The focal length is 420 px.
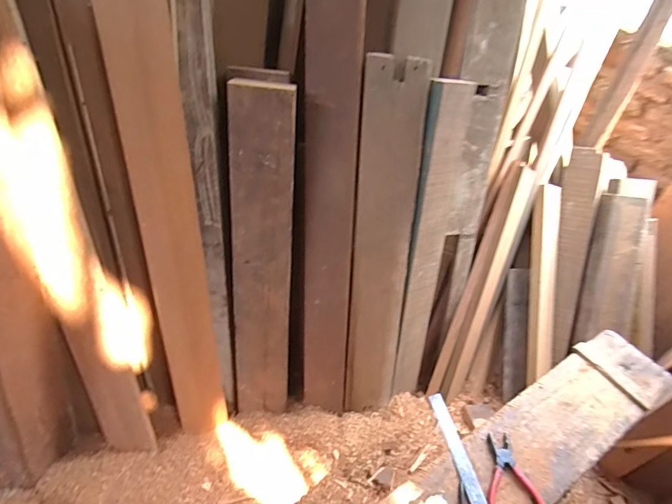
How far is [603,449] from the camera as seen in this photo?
791 millimetres

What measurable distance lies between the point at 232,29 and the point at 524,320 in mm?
1146

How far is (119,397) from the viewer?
0.975 meters

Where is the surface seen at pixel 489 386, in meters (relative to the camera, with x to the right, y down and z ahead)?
(0.545, 0.475, 1.432)

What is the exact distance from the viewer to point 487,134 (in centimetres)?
102.3

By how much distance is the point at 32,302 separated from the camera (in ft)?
2.660

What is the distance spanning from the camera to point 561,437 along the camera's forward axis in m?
0.818

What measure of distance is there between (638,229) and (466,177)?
0.622 meters

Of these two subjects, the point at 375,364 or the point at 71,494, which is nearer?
the point at 71,494

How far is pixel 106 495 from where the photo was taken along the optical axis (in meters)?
0.902

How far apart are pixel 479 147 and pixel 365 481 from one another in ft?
2.957

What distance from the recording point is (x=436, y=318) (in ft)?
4.275

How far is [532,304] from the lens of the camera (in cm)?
127.5

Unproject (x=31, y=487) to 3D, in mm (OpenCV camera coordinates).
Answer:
(-605, 473, 917)

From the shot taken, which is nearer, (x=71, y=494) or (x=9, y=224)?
(x=9, y=224)

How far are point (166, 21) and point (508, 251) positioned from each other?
105.2 centimetres

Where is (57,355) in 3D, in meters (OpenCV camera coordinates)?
(-0.547, 0.207, 0.904)

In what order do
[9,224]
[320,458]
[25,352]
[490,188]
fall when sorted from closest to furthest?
[9,224] < [25,352] < [320,458] < [490,188]

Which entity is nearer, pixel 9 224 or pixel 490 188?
pixel 9 224

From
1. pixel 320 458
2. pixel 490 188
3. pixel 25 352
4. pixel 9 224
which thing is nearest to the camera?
pixel 9 224

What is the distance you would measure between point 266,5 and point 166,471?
1.033m

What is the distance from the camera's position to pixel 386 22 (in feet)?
2.891

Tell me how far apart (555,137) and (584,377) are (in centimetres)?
72.6
